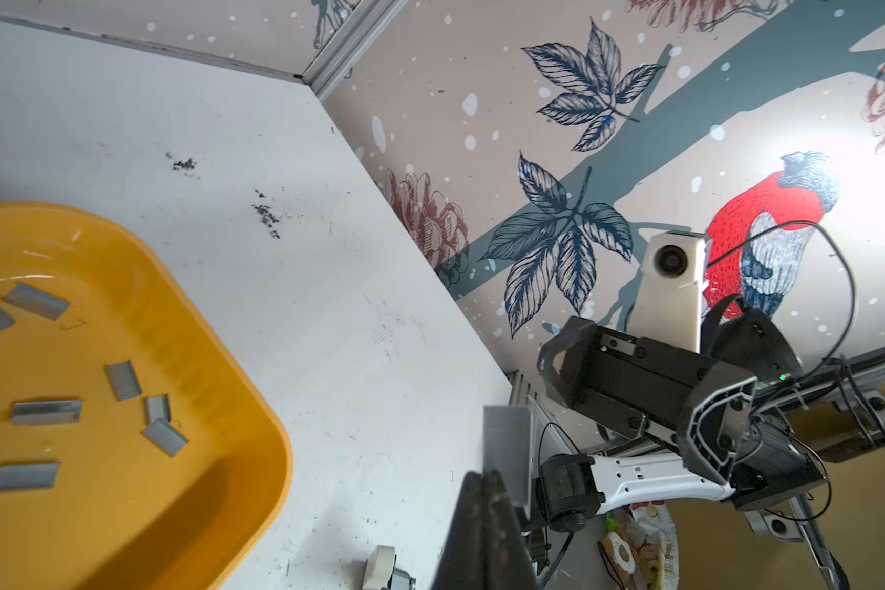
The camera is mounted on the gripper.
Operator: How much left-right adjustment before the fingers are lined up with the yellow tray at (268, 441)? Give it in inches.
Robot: Left: 6.5 inches.
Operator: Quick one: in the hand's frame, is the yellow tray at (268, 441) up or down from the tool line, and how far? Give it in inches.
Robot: Down: 5.3 inches.
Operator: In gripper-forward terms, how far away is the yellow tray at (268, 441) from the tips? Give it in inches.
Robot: 5.3 inches.
